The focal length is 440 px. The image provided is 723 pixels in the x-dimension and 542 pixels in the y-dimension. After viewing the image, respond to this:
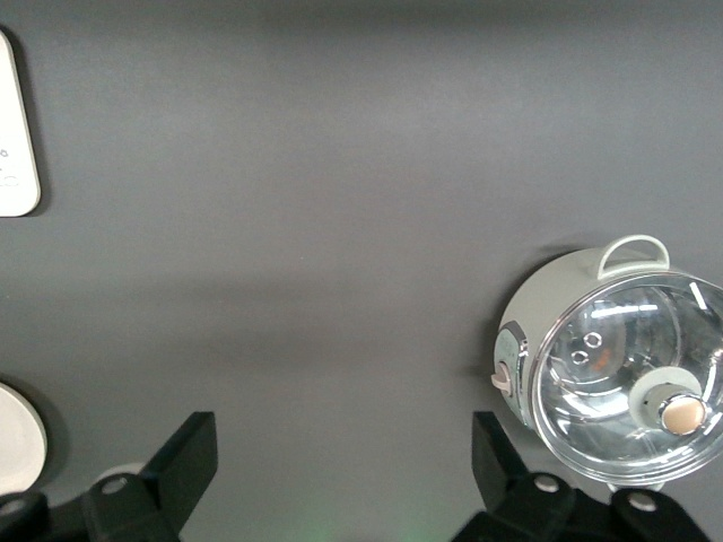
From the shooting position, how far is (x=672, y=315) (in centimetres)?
48.1

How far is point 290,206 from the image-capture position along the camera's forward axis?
20.97 inches

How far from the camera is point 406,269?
551 millimetres

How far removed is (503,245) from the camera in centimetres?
54.3

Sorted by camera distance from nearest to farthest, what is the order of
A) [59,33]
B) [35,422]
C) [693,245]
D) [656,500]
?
[656,500], [59,33], [693,245], [35,422]

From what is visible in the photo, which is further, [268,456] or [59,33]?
[268,456]

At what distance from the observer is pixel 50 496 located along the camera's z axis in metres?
0.64

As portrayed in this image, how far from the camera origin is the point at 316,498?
2.090 ft

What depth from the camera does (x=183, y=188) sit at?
528 mm

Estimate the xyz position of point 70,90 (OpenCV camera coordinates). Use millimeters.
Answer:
(-341, -211, 502)

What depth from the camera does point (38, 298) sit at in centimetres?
56.4

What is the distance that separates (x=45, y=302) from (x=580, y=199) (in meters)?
0.69

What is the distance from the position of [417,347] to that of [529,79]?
0.35 meters

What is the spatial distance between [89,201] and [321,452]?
0.45m

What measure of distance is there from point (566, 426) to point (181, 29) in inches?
24.22

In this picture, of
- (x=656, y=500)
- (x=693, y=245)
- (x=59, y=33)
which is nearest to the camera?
(x=656, y=500)

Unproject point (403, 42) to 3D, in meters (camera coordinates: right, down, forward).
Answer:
(0.044, -0.259, 0.487)

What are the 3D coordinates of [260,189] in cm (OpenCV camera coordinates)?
(-12.6, -10.1, 52.8)

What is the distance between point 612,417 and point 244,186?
0.51 metres

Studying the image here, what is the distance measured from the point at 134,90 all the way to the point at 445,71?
14.10 inches

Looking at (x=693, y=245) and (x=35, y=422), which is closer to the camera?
(x=693, y=245)

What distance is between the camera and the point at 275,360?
0.58 m

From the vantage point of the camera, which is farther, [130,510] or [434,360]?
[434,360]
